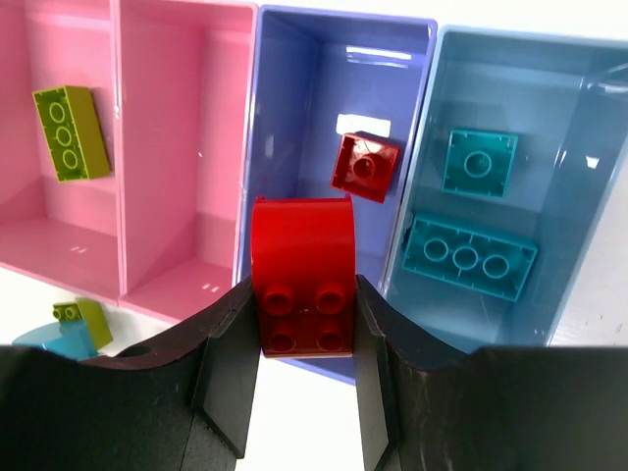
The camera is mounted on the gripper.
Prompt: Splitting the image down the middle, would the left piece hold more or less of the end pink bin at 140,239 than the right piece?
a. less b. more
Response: b. more

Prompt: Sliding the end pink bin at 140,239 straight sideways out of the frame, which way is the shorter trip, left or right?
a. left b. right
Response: a. left

